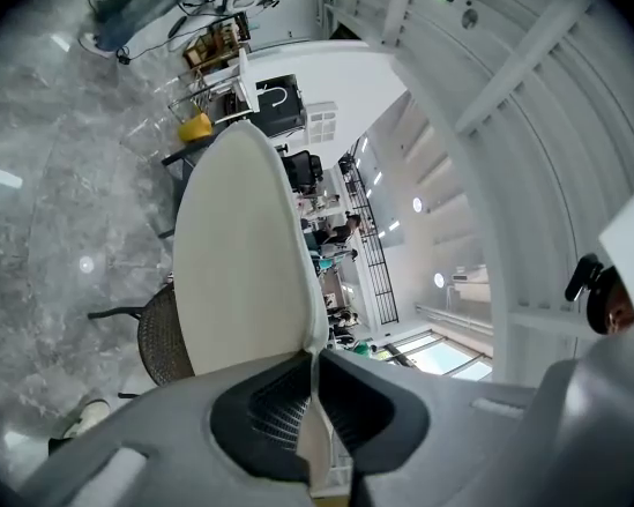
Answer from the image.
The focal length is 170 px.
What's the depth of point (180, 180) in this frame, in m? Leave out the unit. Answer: 1.216
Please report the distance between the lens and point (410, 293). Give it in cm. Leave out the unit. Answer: 651.1
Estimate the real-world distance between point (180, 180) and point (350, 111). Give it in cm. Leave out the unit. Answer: 364.7
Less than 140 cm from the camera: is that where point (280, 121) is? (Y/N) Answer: N
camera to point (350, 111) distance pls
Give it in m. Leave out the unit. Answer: 3.176
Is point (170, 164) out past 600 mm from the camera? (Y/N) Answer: Y
